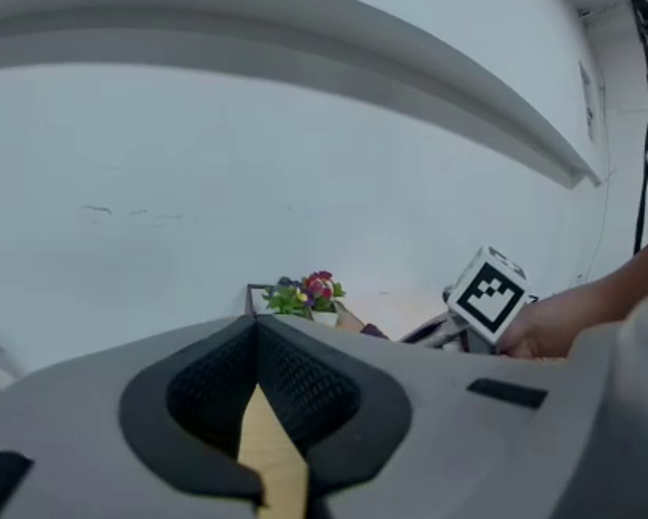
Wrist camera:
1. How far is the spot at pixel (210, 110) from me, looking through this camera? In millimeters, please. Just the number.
408
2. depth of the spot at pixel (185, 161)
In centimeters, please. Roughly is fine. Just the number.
42
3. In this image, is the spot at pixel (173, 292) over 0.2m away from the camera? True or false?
true
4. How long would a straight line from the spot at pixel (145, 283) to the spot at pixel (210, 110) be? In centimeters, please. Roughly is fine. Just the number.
44
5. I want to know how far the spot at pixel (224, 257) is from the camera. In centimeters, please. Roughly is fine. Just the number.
53
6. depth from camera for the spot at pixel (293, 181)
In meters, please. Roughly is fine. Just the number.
0.54
